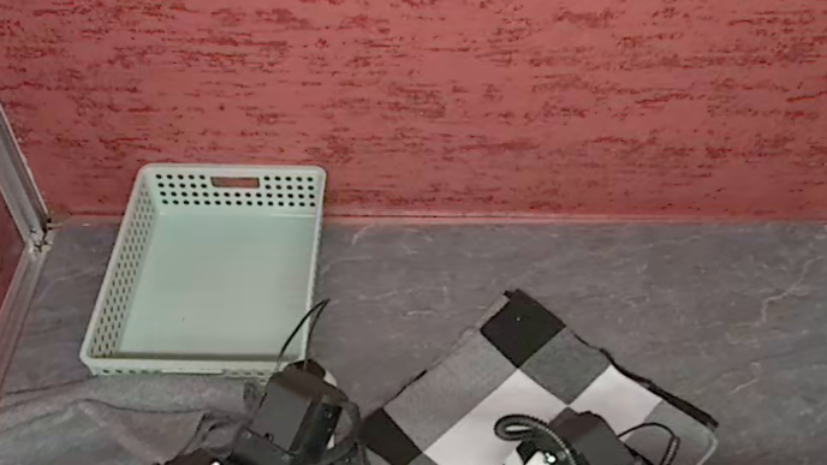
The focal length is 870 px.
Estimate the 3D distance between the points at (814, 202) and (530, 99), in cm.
47.0
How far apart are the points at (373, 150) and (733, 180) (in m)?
0.50
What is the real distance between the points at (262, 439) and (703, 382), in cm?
61.7
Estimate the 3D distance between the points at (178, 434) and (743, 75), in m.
0.80
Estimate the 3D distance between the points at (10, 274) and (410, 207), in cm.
57.3
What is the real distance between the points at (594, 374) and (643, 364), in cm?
6.6
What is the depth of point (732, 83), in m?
1.08
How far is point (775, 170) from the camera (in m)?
1.20
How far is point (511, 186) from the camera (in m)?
1.22
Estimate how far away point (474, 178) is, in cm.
120.6
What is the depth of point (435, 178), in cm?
120.5
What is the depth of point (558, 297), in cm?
116.3
